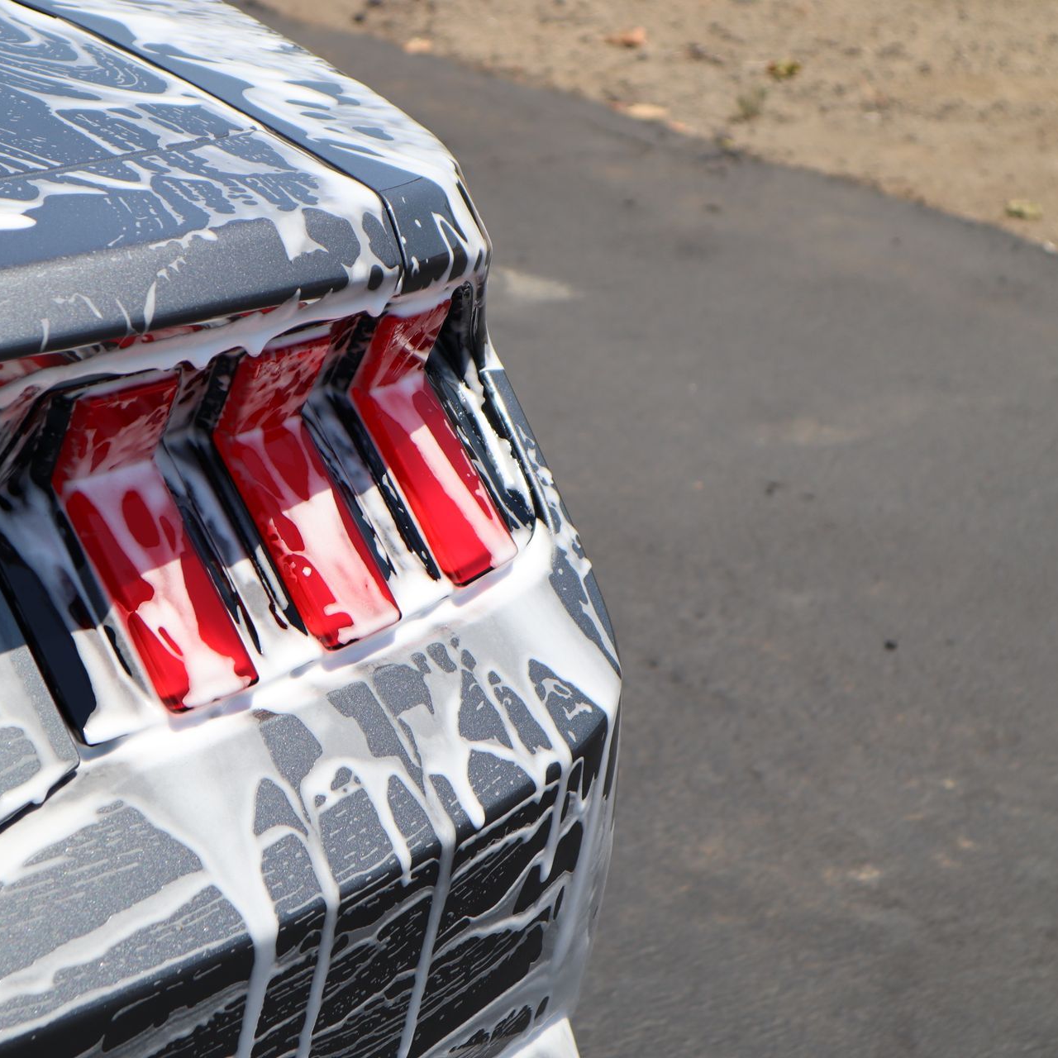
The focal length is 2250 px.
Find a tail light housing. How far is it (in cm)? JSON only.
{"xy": [243, 502], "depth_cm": 144.6}
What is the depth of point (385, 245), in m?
1.39
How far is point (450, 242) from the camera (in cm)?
144.2
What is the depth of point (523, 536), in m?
1.58
